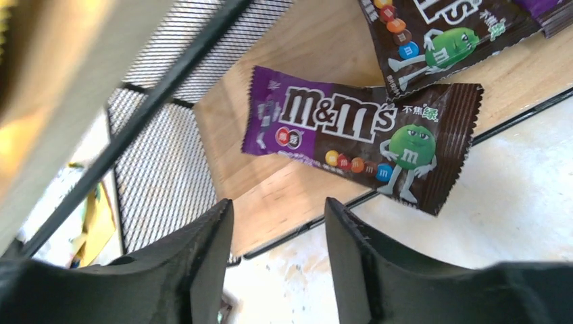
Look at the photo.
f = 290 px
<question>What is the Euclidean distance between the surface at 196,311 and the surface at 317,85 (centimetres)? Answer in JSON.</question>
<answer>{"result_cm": 14.0}</answer>
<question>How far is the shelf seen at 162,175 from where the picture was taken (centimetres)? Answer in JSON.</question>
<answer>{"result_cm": 34.4}</answer>
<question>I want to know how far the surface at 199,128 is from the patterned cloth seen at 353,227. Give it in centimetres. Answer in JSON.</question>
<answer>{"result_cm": null}</answer>
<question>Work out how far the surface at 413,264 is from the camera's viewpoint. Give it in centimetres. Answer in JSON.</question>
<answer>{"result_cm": 7.1}</answer>
